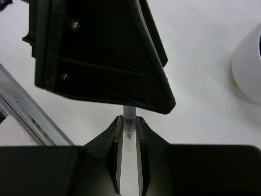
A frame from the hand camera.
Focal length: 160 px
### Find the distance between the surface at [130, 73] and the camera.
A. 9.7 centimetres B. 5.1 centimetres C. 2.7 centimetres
A

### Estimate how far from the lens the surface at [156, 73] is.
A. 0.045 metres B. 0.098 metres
B

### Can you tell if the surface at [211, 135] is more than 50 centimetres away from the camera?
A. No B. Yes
A

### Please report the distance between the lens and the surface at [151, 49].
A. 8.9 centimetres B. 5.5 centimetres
A

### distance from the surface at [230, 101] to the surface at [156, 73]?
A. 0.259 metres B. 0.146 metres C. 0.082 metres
A

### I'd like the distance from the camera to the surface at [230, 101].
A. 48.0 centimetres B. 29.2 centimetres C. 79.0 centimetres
B

